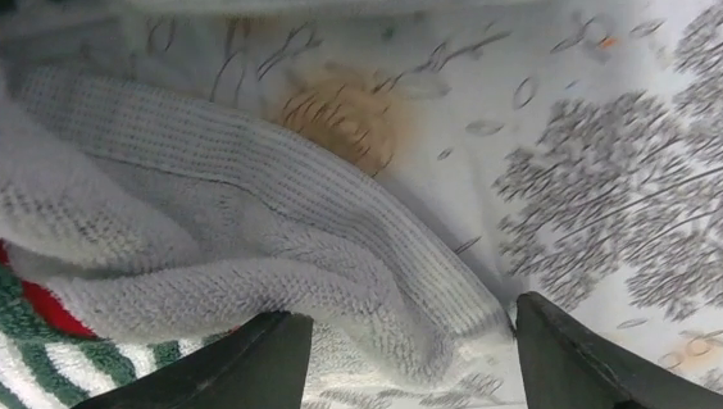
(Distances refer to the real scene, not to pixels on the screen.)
The distance of the spot at x=148, y=327 from the spot at x=501, y=105 is about 4 inches.
The photo places the spot at x=465, y=145 at a depth of 5 inches.
Going straight from the spot at x=37, y=17 to the spot at x=365, y=378 covers 5 inches.
Of the spot at x=365, y=378 and the spot at x=718, y=18, the one in front from the camera's view is the spot at x=718, y=18.
The spot at x=148, y=327 is at a depth of 5 inches.
In camera coordinates, the spot at x=185, y=313 has a depth of 5 inches.
The distance from the camera to the spot at x=37, y=17 is 5 inches.
The distance of the spot at x=185, y=313 from the spot at x=465, y=145 is about 3 inches.
